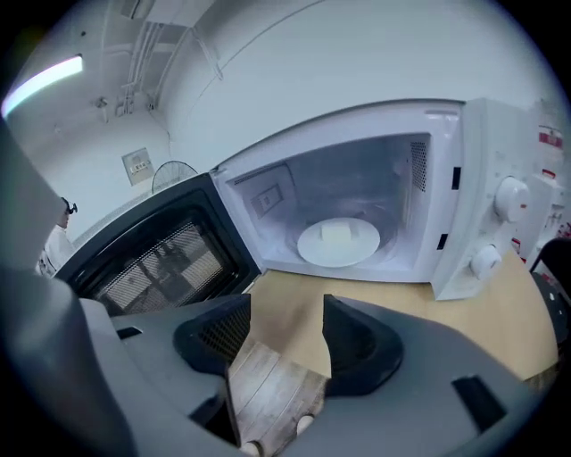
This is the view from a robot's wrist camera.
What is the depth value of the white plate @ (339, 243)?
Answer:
approx. 23.6 cm
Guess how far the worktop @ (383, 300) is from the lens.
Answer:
approx. 17.6 cm
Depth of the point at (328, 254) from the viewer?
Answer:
approx. 23.1 cm
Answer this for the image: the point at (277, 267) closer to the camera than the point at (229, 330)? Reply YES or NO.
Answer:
NO
